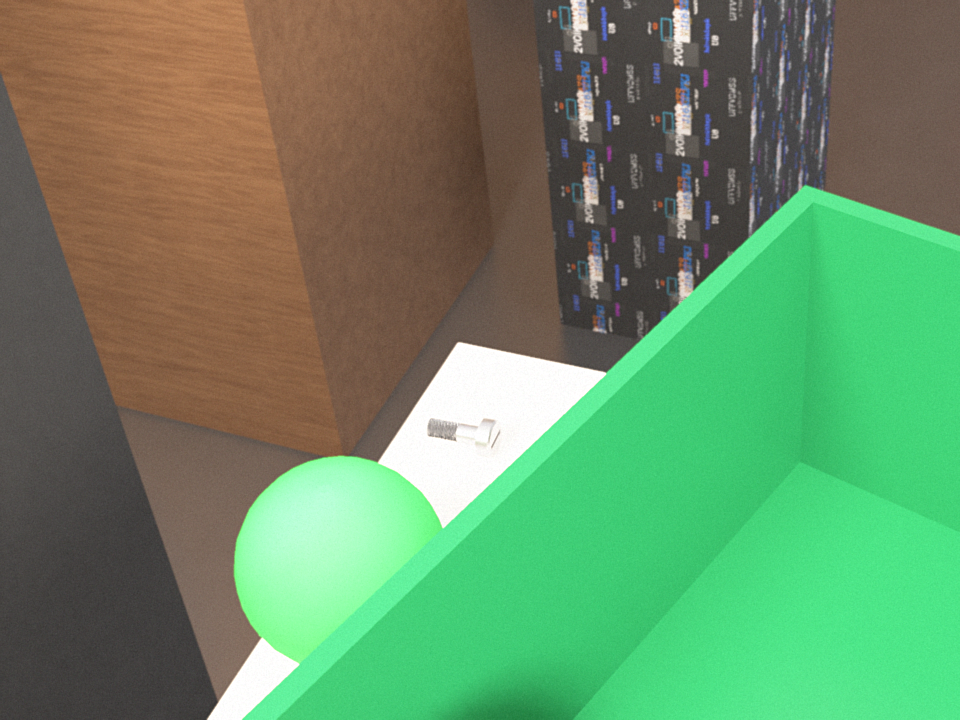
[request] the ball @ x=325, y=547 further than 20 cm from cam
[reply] Yes
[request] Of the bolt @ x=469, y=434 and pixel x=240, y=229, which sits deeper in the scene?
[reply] Pixel x=240, y=229
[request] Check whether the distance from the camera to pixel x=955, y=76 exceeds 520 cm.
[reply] No
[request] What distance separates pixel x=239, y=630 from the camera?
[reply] About 173.7 cm
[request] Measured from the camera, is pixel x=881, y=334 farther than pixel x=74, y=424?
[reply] No
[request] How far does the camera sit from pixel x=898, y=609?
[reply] About 50.6 cm
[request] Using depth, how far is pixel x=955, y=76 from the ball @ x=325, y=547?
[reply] About 223.9 cm
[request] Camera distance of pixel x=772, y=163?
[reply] About 191.0 cm
